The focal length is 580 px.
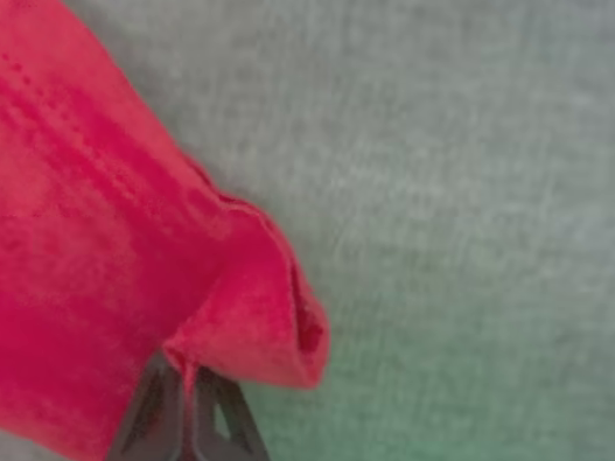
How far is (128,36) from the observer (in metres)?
0.10

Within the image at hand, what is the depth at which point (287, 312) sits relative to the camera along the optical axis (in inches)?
3.61

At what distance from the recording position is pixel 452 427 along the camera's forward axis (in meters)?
0.10

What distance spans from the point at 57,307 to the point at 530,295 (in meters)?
0.08

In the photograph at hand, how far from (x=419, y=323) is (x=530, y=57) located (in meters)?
0.05

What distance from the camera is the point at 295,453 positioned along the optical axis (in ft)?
0.32

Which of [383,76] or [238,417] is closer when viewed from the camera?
[238,417]

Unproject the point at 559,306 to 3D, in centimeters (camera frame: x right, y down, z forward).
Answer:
(4.1, 1.3, 10.5)

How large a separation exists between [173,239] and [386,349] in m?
0.04

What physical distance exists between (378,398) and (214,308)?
3.2cm

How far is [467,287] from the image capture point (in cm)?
10.3

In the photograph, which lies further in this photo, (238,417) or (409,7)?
(409,7)

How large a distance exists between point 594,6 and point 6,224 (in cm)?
10.6

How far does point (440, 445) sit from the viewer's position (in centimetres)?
10.0

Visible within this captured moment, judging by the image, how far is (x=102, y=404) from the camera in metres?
0.09

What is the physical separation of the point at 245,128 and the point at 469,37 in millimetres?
40

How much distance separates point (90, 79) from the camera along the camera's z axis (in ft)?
0.31

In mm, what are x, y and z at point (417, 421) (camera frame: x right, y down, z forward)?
(18, 32, 100)

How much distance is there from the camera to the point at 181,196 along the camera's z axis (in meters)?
0.10

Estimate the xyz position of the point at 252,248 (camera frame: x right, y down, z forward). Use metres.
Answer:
(-0.009, 0.003, 0.095)
